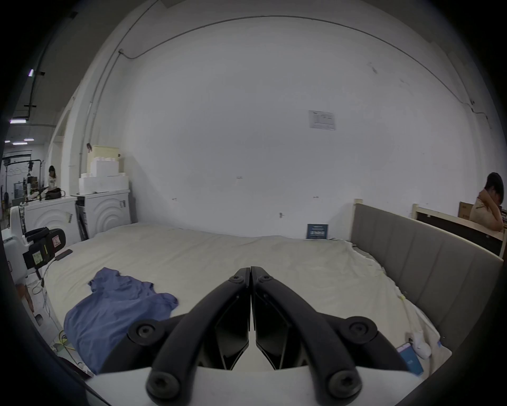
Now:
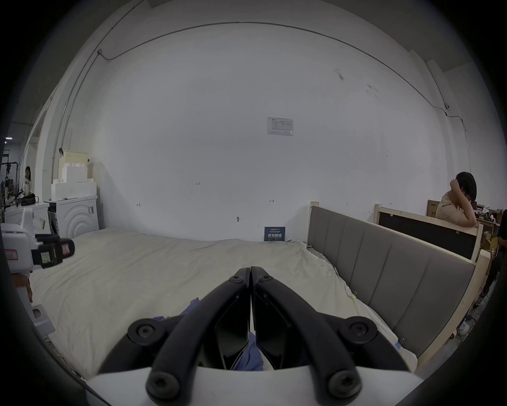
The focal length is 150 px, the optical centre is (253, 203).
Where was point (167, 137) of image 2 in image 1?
[204, 130]
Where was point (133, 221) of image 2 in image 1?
[168, 215]
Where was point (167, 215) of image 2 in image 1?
[205, 209]
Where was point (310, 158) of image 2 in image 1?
[353, 153]
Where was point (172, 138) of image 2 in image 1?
[210, 132]
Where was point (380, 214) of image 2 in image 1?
[418, 214]
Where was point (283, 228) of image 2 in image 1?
[326, 226]
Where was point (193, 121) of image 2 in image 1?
[232, 114]
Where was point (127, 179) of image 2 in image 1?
[162, 173]
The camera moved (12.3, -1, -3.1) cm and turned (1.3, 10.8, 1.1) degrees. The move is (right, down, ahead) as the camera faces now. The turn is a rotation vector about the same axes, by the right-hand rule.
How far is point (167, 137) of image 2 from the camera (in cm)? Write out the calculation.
Match in image 1: (204, 130)
Lens distortion: too large to triangulate
Depth by eye ~ 111.8 cm
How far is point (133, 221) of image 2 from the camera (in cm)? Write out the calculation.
Match in image 1: (168, 215)
Lens distortion: too large to triangulate
Depth by eye ~ 117.9 cm
